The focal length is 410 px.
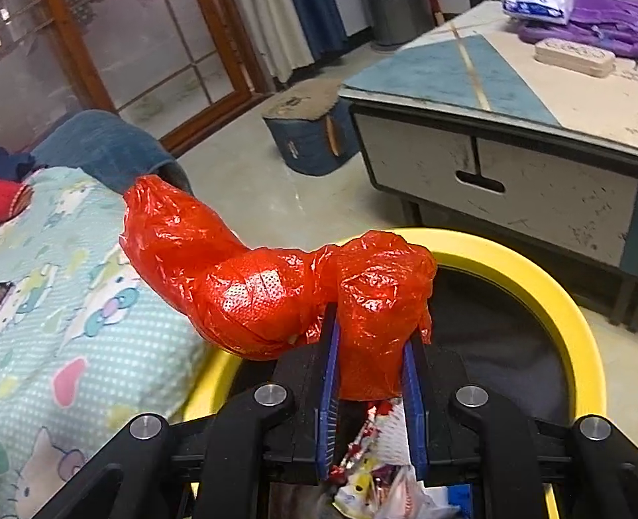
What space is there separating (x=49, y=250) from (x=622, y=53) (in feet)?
3.230

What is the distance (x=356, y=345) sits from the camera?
0.335ft

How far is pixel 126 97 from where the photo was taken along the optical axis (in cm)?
181.5

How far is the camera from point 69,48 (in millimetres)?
1459

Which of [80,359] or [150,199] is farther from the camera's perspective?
[80,359]

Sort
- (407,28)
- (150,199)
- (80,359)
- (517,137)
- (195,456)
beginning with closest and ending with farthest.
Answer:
1. (195,456)
2. (150,199)
3. (80,359)
4. (517,137)
5. (407,28)

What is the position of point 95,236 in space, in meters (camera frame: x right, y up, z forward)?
(-0.237, 0.018, 0.383)

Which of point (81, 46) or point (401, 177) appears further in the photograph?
point (81, 46)

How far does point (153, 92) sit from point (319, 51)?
0.924m

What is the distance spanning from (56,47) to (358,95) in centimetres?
164.9

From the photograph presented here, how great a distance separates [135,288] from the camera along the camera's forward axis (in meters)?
0.286

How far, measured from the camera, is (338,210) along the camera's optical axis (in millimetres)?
1220

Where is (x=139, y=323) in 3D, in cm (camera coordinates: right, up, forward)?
(-12.4, -4.6, 26.0)

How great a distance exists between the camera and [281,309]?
0.378 ft

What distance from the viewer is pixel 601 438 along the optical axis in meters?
0.060

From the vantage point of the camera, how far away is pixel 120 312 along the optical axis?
0.268 m

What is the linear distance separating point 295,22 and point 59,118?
51.48 inches
